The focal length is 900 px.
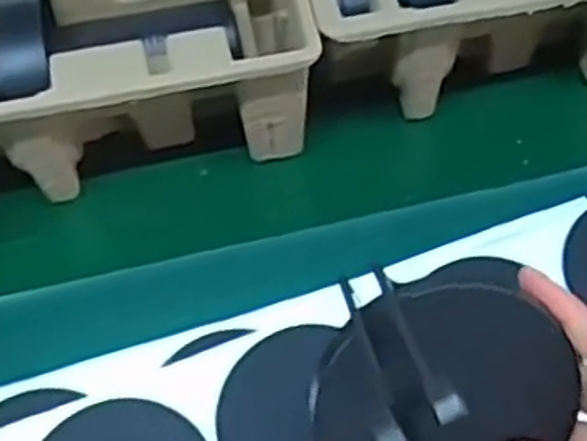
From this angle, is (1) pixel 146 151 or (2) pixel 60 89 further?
(1) pixel 146 151

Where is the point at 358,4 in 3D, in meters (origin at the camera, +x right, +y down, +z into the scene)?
(0.038, -0.128, 0.524)

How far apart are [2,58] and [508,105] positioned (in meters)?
0.317

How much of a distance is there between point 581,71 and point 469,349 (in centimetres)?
24.7

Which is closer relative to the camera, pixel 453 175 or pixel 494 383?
pixel 494 383

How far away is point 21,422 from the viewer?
0.466 meters

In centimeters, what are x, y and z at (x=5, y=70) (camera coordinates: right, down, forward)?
(-15.1, -8.0, 48.1)

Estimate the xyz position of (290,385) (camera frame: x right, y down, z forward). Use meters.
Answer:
(-0.001, 0.083, 0.461)

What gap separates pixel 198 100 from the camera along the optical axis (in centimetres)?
54.9

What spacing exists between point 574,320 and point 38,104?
0.946ft

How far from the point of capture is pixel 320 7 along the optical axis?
488 mm

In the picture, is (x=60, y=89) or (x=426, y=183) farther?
(x=426, y=183)

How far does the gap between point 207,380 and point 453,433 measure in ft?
0.417

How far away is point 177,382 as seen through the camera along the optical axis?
473 mm

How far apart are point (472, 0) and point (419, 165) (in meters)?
0.138

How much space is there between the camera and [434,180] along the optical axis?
0.592 m

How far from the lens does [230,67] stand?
0.473m

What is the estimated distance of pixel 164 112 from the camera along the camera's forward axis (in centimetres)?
54.8

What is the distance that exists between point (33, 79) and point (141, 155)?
0.109 m

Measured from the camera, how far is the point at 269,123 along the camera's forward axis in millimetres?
532

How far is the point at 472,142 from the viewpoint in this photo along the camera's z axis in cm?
58.9
